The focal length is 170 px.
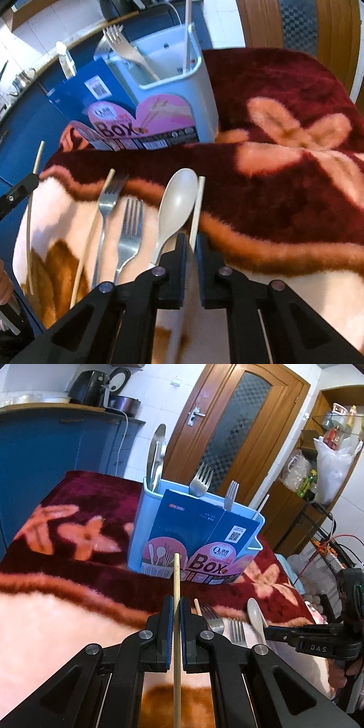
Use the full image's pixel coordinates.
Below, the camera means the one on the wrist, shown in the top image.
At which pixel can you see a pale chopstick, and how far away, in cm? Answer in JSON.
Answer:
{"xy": [198, 204], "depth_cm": 13.0}

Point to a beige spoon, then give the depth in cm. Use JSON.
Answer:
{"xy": [177, 201], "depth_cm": 13.5}

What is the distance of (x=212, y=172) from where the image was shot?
0.490ft

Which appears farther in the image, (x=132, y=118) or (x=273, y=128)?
(x=273, y=128)

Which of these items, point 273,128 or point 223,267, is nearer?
point 223,267

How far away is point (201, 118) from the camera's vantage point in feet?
0.504

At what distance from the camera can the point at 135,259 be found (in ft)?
0.431

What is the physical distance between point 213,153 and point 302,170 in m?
0.084

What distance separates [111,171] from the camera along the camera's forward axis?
187 millimetres

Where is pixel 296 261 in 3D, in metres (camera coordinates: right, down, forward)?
(0.080, 0.054, 0.091)

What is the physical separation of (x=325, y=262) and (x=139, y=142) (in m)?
0.207

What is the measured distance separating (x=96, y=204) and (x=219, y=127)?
170 mm

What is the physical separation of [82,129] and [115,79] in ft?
0.336

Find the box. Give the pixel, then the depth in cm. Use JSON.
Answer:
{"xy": [205, 92], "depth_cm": 14.6}

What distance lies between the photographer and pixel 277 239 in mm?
104

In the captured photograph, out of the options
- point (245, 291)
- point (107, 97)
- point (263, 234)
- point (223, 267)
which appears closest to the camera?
point (245, 291)

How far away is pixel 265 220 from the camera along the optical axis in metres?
0.114

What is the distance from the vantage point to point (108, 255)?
0.465 ft

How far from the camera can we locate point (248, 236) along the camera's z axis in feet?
0.371

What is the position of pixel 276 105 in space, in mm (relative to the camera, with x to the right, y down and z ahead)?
(112, -95, 169)
